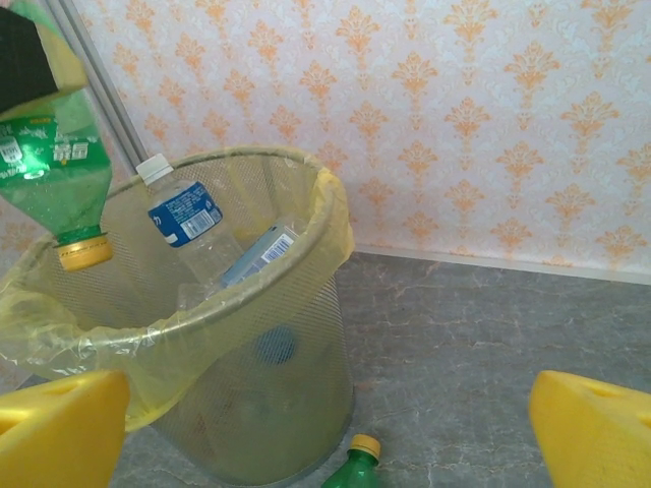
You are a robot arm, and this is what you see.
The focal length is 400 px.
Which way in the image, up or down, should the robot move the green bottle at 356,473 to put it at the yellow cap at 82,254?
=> up
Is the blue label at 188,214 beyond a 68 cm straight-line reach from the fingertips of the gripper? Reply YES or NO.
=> NO
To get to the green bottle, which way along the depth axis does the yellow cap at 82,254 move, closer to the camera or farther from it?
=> farther
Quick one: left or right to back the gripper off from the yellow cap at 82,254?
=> right
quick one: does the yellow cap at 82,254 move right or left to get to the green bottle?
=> right
